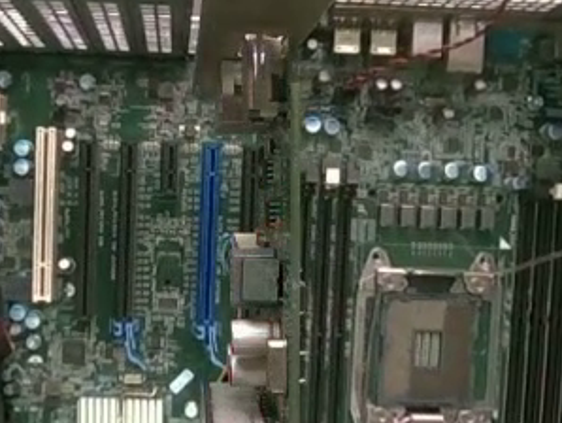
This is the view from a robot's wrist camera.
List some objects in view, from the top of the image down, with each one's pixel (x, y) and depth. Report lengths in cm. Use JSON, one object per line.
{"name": "white expansion slot", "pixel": [48, 138], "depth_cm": 36.1}
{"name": "black RAM slot", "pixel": [168, 150], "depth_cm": 36.8}
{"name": "blue expansion slot", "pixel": [212, 153], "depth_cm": 36.8}
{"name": "black RAM slot", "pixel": [251, 155], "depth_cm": 37.3}
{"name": "black RAM slot", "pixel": [89, 172], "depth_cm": 36.8}
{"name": "black RAM slot", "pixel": [125, 257], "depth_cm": 37.4}

